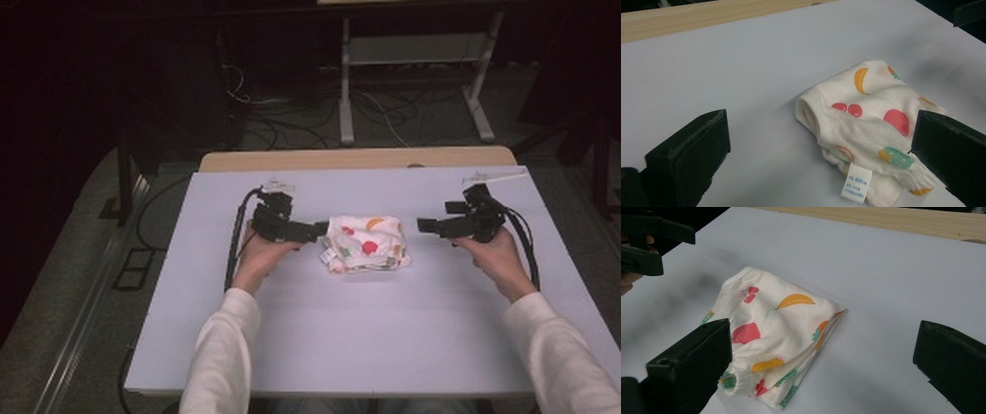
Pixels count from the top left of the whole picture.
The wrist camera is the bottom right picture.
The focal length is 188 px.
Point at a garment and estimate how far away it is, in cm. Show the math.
Location: (776, 331)
Opposite edges: (727, 395), (793, 283)
Apparent span = √((793 - 727)² + (395 - 283)²) = 130 px
Actual span ≈ 13.9 cm
Distance = focal length × actual span / apparent span = 188 × 13.9 / 130 = 20.1 cm
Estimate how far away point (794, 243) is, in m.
0.324
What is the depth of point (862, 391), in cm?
15.6
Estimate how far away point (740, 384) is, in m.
0.159
